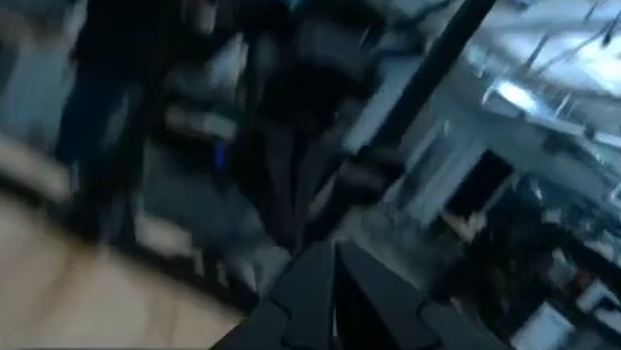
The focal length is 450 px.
**Question:** Which is further into the scene, the spot at 536,130 or the spot at 611,276?
**Answer:** The spot at 536,130

**Question:** nearer the camera? the spot at 330,48 or the spot at 590,24
**Answer:** The spot at 330,48

**Question:** Depth to the spot at 609,242, please. (Unit: m)
**Answer:** 3.95 m

**Question:** How far is the spot at 463,280 from where the picture was taken in m?
**Answer:** 3.87 m

